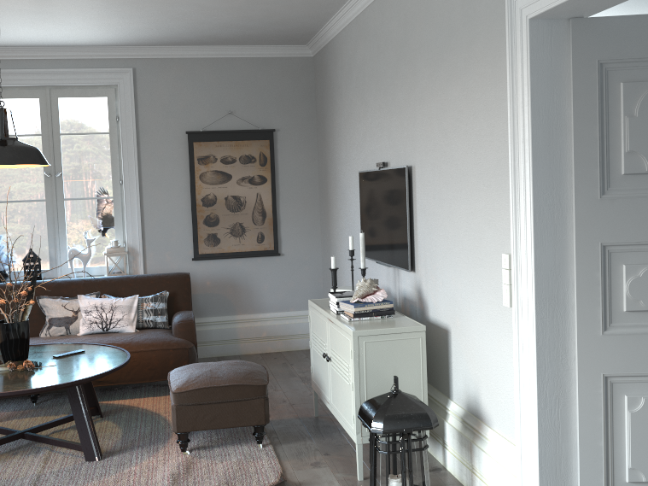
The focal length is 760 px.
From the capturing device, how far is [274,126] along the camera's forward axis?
678 cm

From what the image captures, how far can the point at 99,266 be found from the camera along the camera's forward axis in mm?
6577

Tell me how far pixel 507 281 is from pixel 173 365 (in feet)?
9.91

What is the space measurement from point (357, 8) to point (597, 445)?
3.35 metres

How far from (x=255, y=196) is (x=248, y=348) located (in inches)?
53.6

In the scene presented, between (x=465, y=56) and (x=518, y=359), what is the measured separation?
4.58 ft

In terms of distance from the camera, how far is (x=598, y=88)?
114 inches

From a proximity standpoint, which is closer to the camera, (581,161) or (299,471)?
(581,161)

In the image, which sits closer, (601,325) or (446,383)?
(601,325)

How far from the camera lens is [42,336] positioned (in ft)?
18.7

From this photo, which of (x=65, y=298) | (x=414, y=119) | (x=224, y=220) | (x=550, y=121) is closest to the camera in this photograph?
(x=550, y=121)

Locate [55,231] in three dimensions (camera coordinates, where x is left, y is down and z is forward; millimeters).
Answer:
(2311, -103, 6470)

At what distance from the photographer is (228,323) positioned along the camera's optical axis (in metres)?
6.78

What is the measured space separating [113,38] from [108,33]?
166mm

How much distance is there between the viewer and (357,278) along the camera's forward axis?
5.69 metres

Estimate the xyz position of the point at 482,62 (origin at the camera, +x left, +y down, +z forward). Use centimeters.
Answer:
(-69, -79, 332)

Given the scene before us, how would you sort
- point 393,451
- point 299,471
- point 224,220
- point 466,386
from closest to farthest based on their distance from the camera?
point 393,451 < point 466,386 < point 299,471 < point 224,220

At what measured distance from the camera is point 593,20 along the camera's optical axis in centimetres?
287

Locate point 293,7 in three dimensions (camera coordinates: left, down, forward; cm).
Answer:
(22, -165, 529)

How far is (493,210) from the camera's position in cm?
330

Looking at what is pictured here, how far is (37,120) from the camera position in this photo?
6397 mm

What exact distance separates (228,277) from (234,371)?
2.52 metres

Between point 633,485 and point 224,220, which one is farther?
point 224,220
